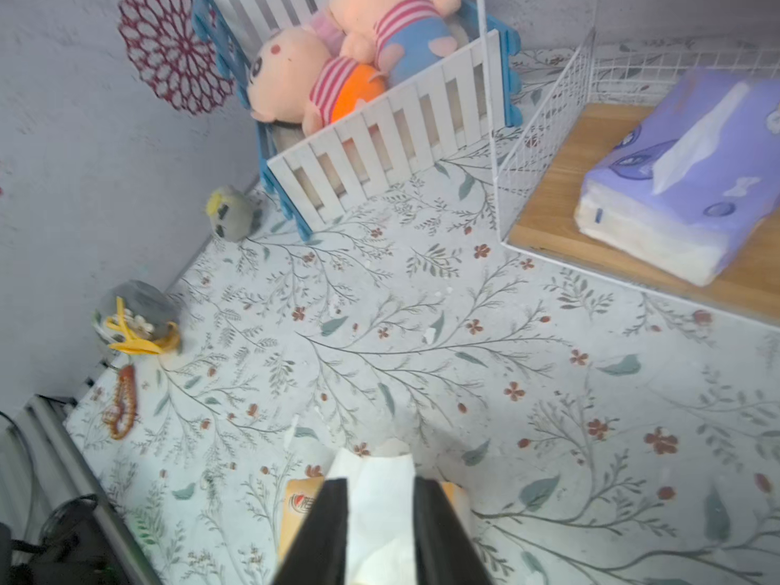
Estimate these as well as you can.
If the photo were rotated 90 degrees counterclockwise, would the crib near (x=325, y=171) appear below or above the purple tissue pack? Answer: below
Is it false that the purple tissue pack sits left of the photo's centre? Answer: yes
